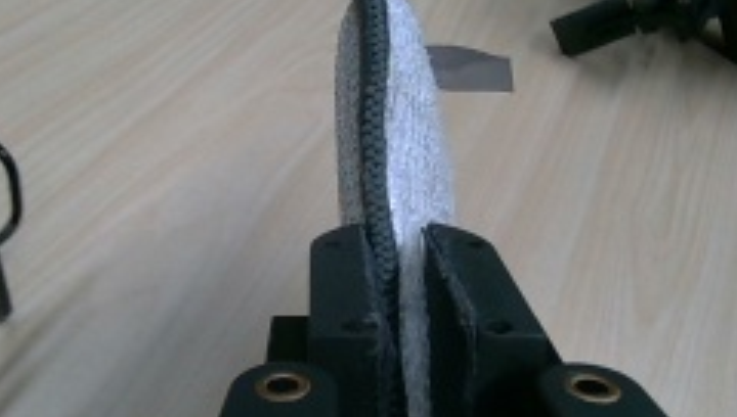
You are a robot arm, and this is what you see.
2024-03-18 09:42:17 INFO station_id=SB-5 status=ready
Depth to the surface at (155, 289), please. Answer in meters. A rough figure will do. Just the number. 0.23
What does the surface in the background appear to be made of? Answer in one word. Wood
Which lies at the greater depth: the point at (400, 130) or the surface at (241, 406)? point at (400, 130)
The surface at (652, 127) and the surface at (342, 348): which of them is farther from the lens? surface at (652, 127)
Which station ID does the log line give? The log line gives the station ID as SB-5.
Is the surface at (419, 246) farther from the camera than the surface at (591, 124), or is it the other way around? surface at (591, 124)
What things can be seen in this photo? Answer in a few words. Black gripper jaws, a grey fabric item with a dark zip, a flat grey piece, and some black objects at the edges.
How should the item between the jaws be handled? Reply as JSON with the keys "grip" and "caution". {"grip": "gentle but firm, across its thin sides", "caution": "avoid snagging the zip teeth or crushing anything inside"}
